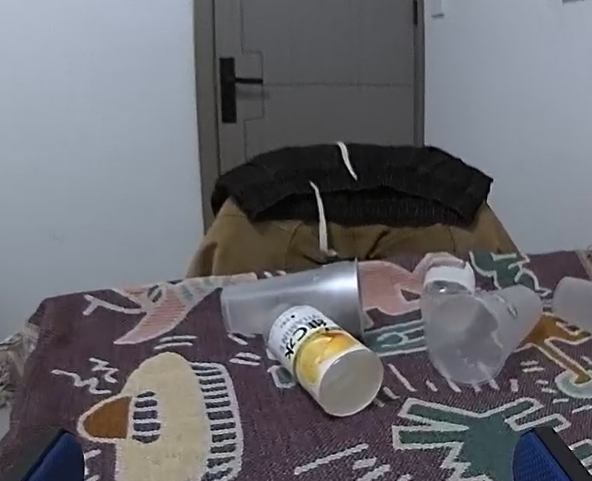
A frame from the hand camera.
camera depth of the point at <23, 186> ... 1.64 m.
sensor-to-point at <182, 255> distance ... 1.88 m.
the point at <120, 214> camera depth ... 1.78 m.
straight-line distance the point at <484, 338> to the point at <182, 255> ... 1.56 m.
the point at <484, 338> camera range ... 0.43 m.
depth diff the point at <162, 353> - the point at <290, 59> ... -1.26 m.
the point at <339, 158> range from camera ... 0.92 m.
